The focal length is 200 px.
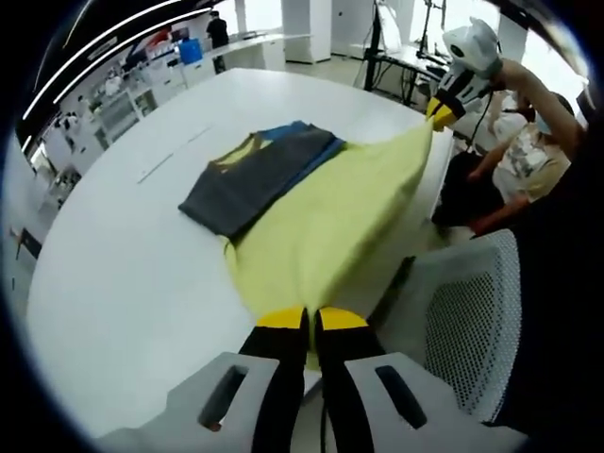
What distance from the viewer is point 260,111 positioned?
497 mm

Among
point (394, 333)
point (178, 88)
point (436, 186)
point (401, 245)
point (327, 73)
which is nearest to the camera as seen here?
point (394, 333)

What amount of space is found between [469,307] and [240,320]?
0.265 metres

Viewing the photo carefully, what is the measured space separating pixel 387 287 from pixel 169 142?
656mm

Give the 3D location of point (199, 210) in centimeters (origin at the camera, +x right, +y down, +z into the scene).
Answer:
(-18.9, -1.9, 30.6)

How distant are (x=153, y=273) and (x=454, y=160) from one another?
4.636 feet

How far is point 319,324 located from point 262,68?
10.654ft

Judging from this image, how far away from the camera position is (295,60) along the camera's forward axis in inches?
123.74

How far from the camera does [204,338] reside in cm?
20.9

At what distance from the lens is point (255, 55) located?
2.096 meters

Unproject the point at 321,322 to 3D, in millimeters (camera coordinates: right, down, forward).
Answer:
(6, 51, 93)

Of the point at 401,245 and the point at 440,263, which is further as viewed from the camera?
the point at 401,245

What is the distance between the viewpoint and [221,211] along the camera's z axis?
11.92 inches

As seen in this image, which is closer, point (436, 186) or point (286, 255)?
point (286, 255)

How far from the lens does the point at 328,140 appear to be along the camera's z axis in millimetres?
386

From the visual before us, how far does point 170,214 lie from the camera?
31.6 cm

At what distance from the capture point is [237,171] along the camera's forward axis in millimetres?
357

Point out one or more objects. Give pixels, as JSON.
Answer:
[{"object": "raised yellow garment", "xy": [327, 222]}]
